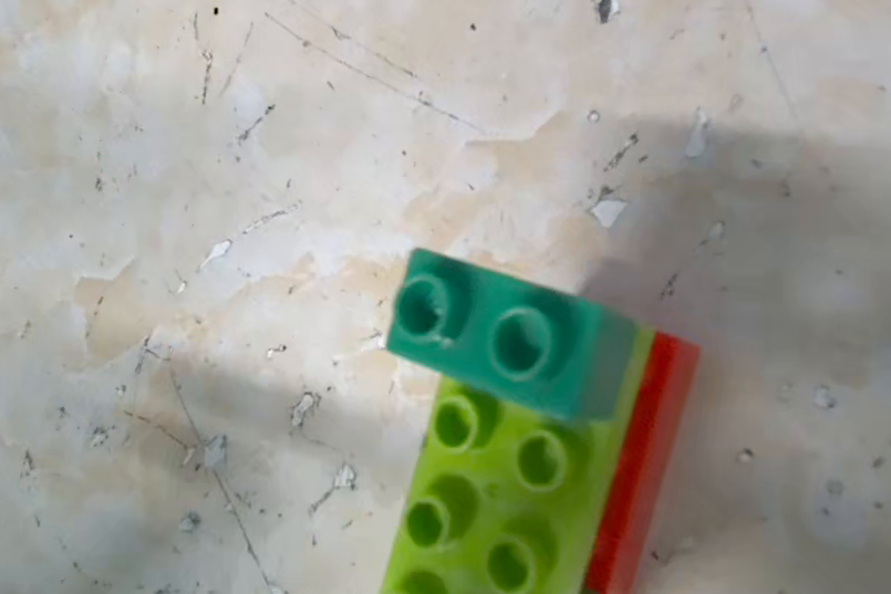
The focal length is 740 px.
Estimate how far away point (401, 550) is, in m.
0.123
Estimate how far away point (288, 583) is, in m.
0.195
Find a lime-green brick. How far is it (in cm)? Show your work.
Position in the image: (515, 472)
Endpoints: (411, 488), (597, 533)
Size in the image = √((597 − 411)² + (533 − 488)²) = 191 px
True size ≈ 3.0 cm
Distance = focal length × true size / size in the image = 740 × 3.0 / 191 = 11.6 cm
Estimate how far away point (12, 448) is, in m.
0.255
